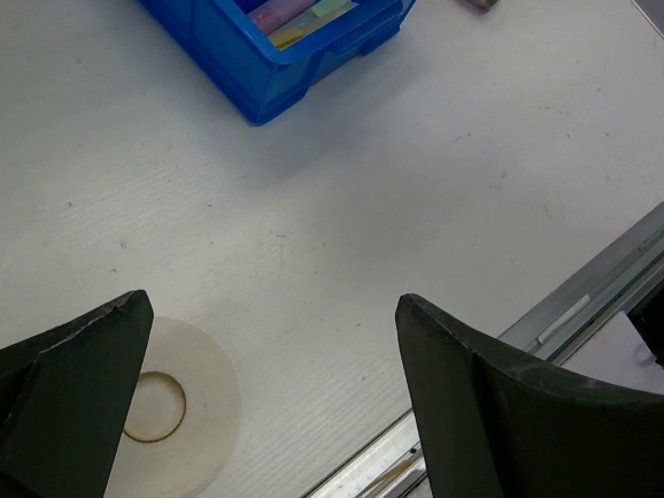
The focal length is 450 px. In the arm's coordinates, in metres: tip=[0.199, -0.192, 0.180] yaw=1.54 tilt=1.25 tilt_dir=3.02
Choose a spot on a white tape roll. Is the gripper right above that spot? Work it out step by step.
White tape roll: pixel (164, 470)
Going straight down, the gripper lands at: (216, 359)
Offset right in the image ≈ -0.026 m
Offset up in the image ≈ -0.066 m
Image right, in the arm's axes = (cos(yaw), sin(yaw)) = (cos(1.54), sin(1.54)) = (0.031, 1.000)
Image up, in the arm's axes = (-sin(yaw), cos(yaw)) = (-1.000, 0.031)
Move = offset right · image right + offset up · image up = -0.026 · (0.031, 1.000) + (-0.066) · (-1.000, 0.031) = (0.065, -0.028) m
Goal = tip + move = (0.199, -0.192) + (0.065, -0.028) = (0.264, -0.220) m
Length of the move = √(0.065² + (-0.028)²) = 0.071 m
Lined up (within 0.02 m)? 0.071 ≥ 0.02, so no
